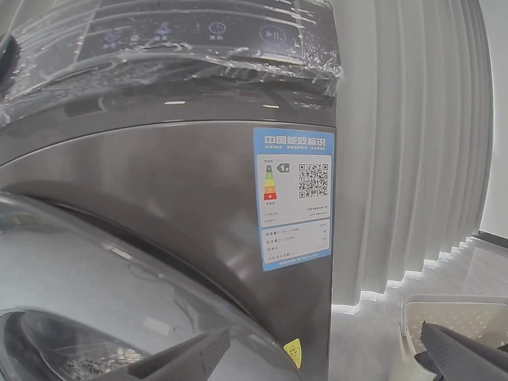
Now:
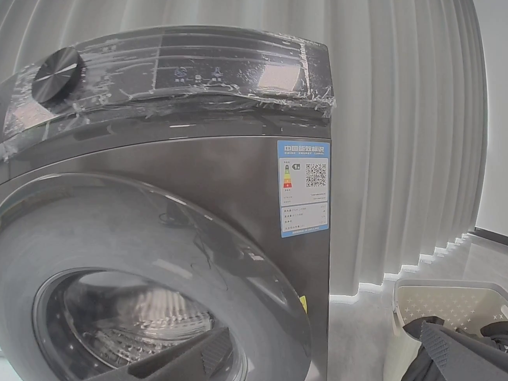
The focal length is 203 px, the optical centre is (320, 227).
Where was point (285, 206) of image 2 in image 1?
[267, 227]
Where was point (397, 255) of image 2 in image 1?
[401, 261]
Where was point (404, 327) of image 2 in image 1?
[416, 357]
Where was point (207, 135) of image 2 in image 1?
[143, 122]
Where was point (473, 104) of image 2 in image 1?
[480, 103]
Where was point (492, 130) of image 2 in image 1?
[497, 130]
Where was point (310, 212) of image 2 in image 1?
[305, 234]
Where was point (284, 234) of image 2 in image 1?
[267, 266]
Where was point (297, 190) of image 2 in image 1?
[286, 203]
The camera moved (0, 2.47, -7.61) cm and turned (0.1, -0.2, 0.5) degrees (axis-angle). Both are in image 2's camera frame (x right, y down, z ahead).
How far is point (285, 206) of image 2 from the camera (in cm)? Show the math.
Match in image 1: (267, 227)
Lens distortion: small
With the camera's turn undone = (267, 227) rotated by (-0.1, 0.2, -0.5) degrees = (268, 228)
Disparity in y = 228 - 206 = 22 px
Pixels from centre = 228 - 227 = 1 px
Depth = (focal length * move down - pixels from centre * move ahead) / disparity = (203 * 2.47 - 1 * (-7.61)) / 22 = (501.41 - (-7.61)) / 22 = 509.02 / 22 = 23.1 cm
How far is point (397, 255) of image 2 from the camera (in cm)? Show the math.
Match in image 1: (401, 261)
Lens distortion: small
With the camera's turn undone = (401, 261) rotated by (-0.1, 0.2, -0.5) degrees = (402, 261)
Disparity in y = 261 - 255 = 6 px, too small to triangulate
Depth ≈ 118.3 cm
